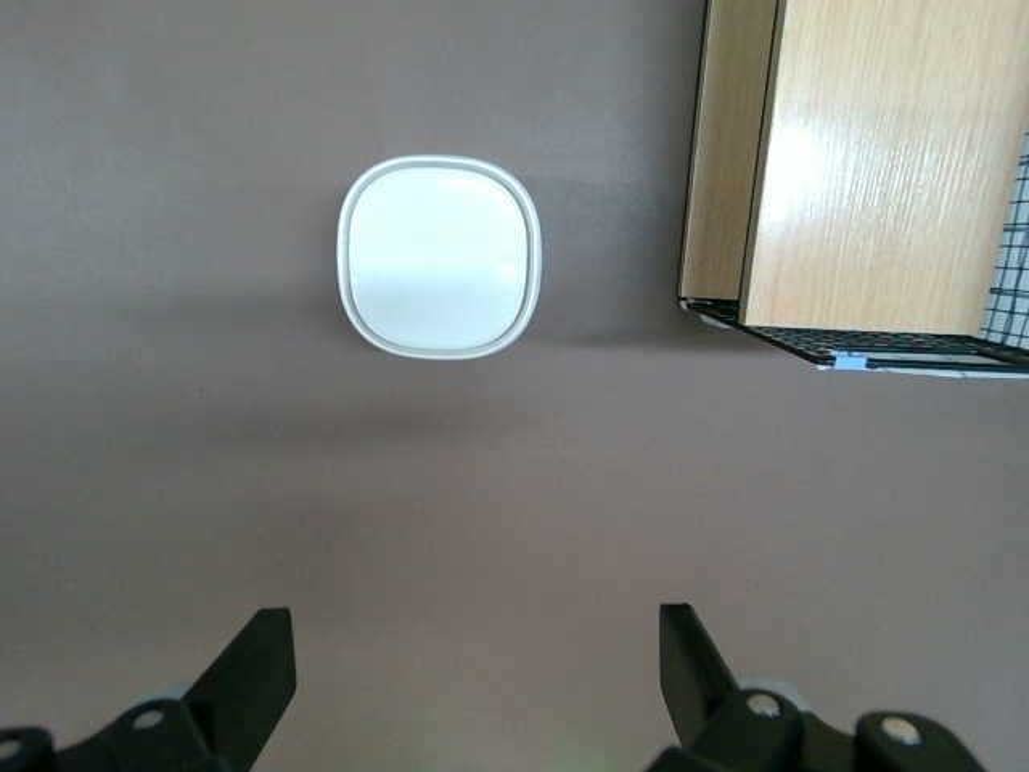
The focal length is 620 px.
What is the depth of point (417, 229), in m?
0.39
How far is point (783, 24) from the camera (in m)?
0.35
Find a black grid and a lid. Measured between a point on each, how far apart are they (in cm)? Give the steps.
Black grid: pixel (1005, 325), depth: about 37.9 cm
Lid: pixel (438, 256), depth: about 39.6 cm
Difference across the image: about 35.5 cm
Depth difference = 39.6 - 37.9 = 1.7 cm
Distance = sqrt(difference across the image^2 + depth difference^2) = sqrt(35.5^2 + 1.7^2) = 35.5 cm
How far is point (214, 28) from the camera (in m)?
0.48
